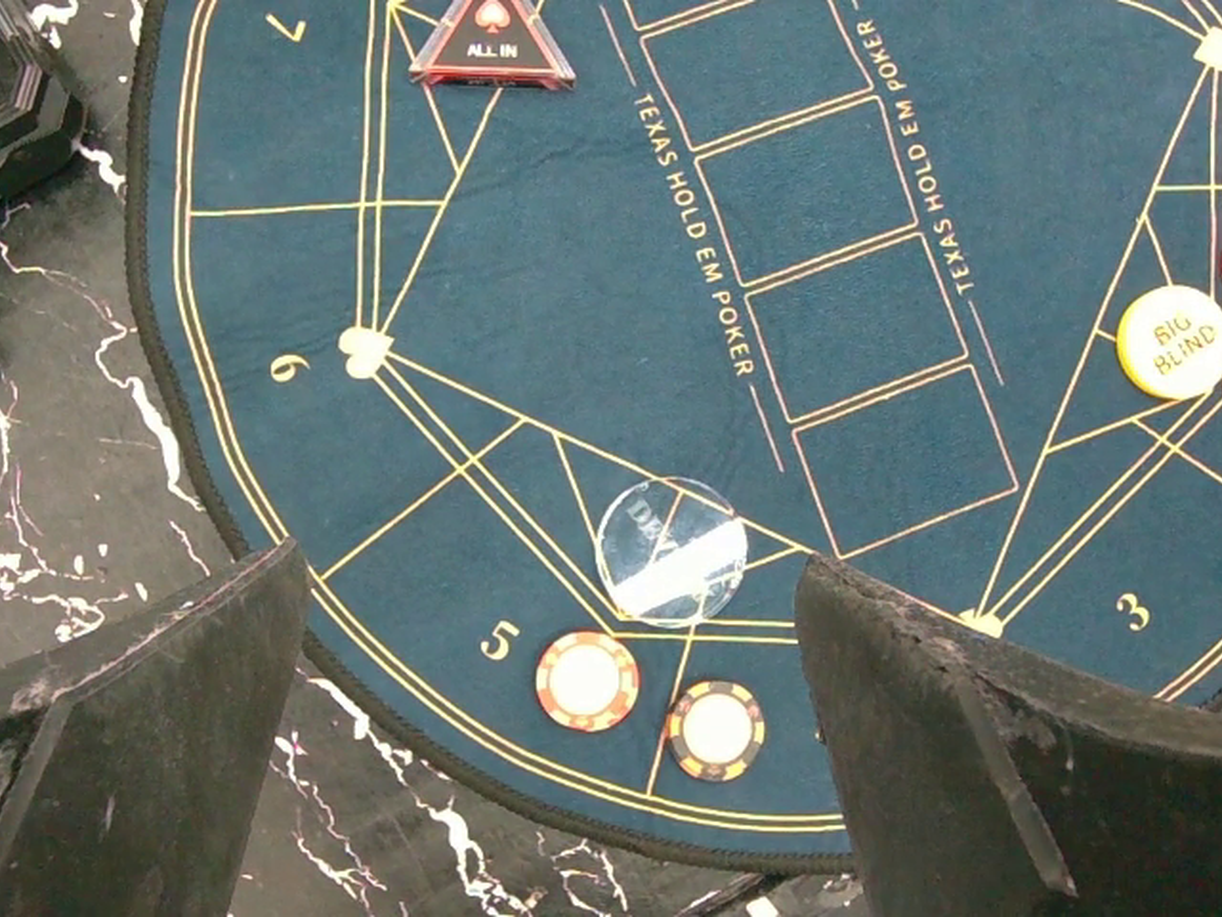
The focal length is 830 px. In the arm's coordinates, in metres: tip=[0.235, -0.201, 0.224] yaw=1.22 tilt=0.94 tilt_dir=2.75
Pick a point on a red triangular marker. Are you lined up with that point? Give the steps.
Red triangular marker: at (491, 46)
Going straight down, the gripper lands at: (521, 538)
Offset right in the image ≈ -0.015 m
Offset up in the image ≈ 0.210 m
Image right, in the arm's axes = (cos(yaw), sin(yaw)) = (cos(1.22), sin(1.22)) = (0.344, 0.939)
Image up, in the arm's axes = (-sin(yaw), cos(yaw)) = (-0.939, 0.344)
Move = offset right * image right + offset up * image up = -0.015 * (0.344, 0.939) + 0.210 * (-0.939, 0.344) = (-0.202, 0.058) m
New position = tip + move = (0.235, -0.201) + (-0.202, 0.058) = (0.033, -0.143) m
Length of the move = sqrt((-0.202)^2 + 0.058^2) = 0.210 m
Lined up (within 0.02 m)? 0.210 >= 0.02, so no
